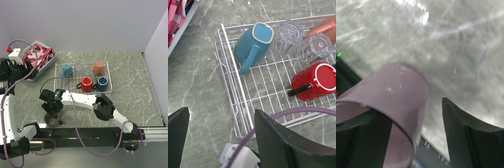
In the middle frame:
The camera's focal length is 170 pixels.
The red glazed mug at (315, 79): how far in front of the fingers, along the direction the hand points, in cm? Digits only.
20.1

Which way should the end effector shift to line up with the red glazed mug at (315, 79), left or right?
right

